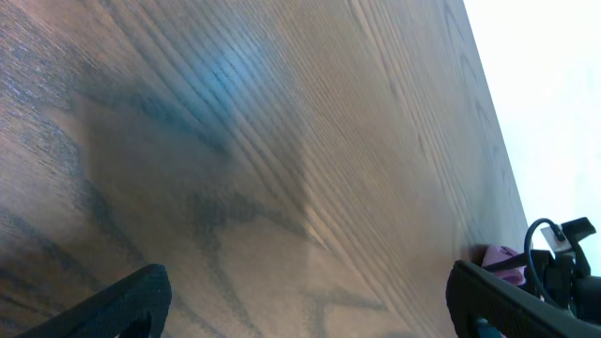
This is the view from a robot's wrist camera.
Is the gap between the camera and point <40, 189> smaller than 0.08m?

no

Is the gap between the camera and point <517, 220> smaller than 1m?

yes

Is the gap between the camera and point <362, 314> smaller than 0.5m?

yes

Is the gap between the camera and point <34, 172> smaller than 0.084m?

no

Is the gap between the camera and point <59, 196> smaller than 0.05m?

no

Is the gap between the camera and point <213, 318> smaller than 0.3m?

yes

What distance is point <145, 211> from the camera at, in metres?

0.138m

